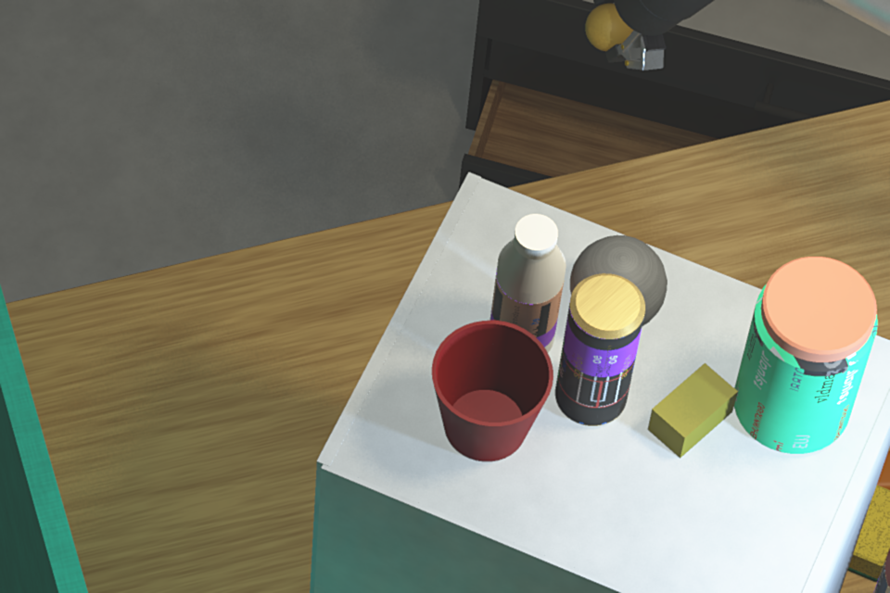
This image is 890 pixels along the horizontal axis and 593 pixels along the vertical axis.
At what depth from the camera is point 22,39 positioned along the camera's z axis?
4.324 m

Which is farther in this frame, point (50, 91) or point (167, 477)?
point (50, 91)

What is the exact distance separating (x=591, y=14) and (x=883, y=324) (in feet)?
1.231

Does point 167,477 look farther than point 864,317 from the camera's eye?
Yes

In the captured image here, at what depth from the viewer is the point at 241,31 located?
14.264 feet

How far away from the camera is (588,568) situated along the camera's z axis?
254.3cm

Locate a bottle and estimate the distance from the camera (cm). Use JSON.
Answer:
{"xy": [530, 279], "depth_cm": 253.4}

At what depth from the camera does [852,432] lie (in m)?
2.613

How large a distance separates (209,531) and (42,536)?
42.4cm

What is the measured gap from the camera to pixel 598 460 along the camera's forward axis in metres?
2.589

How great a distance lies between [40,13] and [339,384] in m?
1.390

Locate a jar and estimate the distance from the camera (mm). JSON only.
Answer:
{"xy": [806, 355], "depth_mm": 2482}

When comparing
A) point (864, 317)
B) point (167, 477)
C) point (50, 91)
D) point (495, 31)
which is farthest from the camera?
point (50, 91)

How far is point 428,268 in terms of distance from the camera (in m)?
2.664

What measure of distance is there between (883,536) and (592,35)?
0.520 metres

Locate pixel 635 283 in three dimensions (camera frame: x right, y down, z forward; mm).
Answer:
(138, -10, 2591)

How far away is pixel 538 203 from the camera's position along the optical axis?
2700mm

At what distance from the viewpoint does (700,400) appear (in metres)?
2.584

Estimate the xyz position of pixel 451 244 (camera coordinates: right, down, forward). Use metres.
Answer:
(0.004, -0.039, 2.677)
